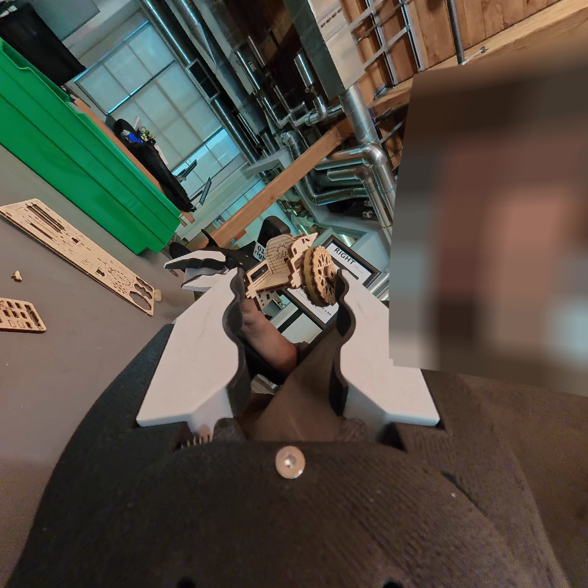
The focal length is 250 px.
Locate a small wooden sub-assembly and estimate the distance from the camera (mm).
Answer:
[286, 270], 141 mm

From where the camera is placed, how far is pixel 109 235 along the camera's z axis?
412 millimetres

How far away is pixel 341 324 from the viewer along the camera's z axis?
0.11m

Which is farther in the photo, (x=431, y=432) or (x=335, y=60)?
(x=335, y=60)

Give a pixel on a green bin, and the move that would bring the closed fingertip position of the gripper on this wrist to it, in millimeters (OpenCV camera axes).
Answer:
(79, 159), offset (-318, -185, 214)

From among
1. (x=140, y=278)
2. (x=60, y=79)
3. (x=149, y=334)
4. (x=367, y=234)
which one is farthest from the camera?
(x=367, y=234)

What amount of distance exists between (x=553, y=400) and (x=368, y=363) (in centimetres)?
26.2

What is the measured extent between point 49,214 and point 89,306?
0.15m

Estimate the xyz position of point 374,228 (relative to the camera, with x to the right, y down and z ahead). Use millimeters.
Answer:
(1114, -909, 3431)

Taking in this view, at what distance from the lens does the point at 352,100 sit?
2.38m

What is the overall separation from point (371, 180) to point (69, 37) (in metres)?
5.75

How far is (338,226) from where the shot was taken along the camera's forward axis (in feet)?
13.47

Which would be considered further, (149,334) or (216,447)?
(149,334)

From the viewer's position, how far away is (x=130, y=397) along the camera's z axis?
6.6 centimetres

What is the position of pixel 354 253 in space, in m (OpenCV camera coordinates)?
(0.235, -0.157, 0.953)

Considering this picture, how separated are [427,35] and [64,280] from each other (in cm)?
339.2

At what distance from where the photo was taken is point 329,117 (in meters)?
3.00

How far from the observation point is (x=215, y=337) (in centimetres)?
8.6

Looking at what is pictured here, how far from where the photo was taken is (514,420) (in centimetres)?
21.9
